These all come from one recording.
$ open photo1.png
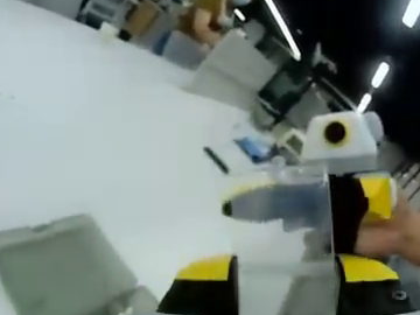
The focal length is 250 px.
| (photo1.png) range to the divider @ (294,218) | 10.8 cm. |
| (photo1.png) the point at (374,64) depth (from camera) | 366.5 cm. |
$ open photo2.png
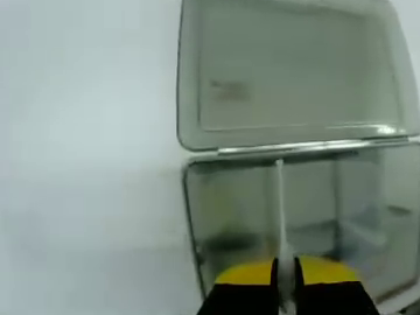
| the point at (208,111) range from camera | 13.3 cm. |
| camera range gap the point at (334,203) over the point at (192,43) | 3.4 cm. |
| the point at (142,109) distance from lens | 16.1 cm. |
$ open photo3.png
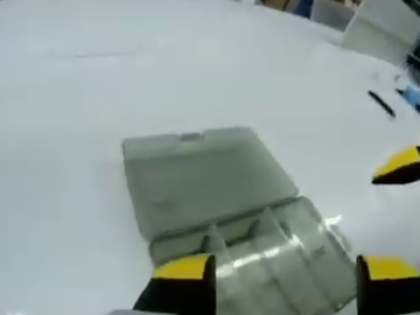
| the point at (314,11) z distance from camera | 119.0 cm. |
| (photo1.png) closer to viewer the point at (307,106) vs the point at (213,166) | The point at (213,166). |
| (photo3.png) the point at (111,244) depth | 21.3 cm. |
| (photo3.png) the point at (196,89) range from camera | 40.5 cm. |
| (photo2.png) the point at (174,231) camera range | 16.5 cm. |
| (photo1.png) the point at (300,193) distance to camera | 11.0 cm. |
